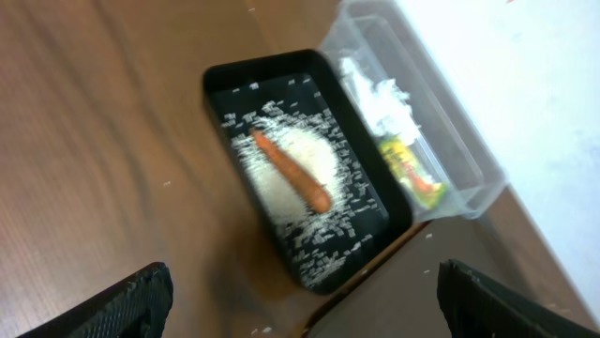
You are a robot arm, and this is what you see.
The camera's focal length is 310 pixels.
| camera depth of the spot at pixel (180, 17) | 15.0 inches |
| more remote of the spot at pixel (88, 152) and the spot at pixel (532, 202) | The spot at pixel (532, 202) |
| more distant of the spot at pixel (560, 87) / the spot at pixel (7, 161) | The spot at pixel (560, 87) |
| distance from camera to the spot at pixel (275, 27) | 17.8 inches |
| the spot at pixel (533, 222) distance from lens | 23.7 inches |
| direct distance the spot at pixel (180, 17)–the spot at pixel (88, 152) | 8.1 inches |
